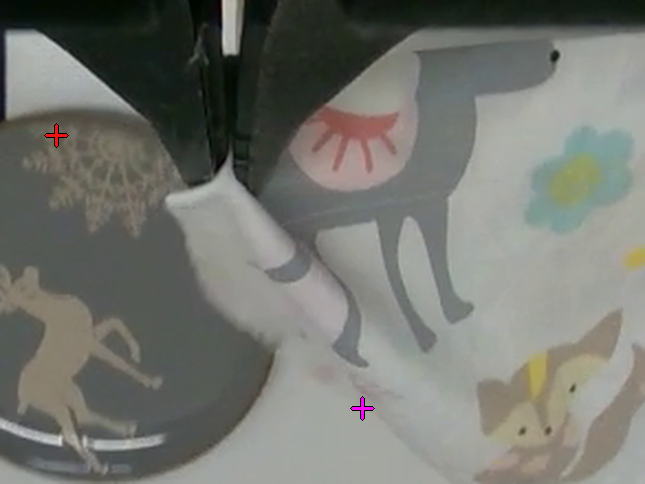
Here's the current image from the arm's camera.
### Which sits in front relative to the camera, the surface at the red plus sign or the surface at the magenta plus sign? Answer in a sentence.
The surface at the red plus sign is in front.

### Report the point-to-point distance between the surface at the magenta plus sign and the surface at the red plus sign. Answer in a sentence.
The distance is about 22.5 cm.

